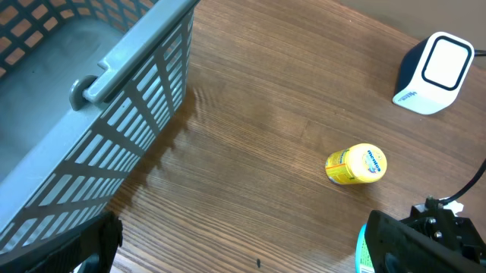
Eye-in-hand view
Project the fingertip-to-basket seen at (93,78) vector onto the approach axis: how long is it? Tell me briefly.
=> About 60mm, forward only.
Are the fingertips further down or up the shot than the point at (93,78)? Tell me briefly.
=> The fingertips are further down in the shot.
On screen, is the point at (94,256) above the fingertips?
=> No.
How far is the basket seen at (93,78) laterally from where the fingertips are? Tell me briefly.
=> Should be 79mm left.
